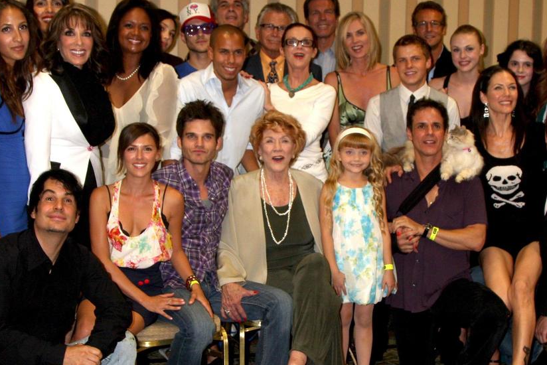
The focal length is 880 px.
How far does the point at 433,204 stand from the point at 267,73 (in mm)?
1231

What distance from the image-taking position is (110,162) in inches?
164

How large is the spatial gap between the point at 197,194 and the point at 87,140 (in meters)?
0.50

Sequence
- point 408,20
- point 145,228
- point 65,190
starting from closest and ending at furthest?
point 65,190
point 145,228
point 408,20

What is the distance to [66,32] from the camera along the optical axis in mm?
3621

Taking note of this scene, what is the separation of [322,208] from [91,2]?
3.17 m

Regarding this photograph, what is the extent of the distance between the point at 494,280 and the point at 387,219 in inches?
21.7

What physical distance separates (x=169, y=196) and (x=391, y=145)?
132 centimetres

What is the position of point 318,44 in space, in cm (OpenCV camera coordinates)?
(25, -77, 492)

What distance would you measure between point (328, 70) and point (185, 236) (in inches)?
67.7

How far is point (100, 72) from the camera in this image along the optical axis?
378cm

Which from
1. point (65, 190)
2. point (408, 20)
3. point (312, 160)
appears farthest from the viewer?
point (408, 20)

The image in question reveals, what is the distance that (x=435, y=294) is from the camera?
394 cm

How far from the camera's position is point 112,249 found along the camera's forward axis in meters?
3.48

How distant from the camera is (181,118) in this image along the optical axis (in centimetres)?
370

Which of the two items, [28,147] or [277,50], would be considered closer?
[28,147]

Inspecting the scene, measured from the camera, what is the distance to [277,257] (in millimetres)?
3759

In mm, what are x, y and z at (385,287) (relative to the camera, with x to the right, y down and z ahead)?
(490, 458, 3822)

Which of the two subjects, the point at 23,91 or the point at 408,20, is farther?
the point at 408,20

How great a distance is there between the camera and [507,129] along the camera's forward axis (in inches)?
161

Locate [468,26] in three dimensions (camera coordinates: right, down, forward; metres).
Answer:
(1.00, -0.80, 4.51)

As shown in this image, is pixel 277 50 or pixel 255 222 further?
pixel 277 50

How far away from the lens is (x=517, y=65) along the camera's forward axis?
4.49 m
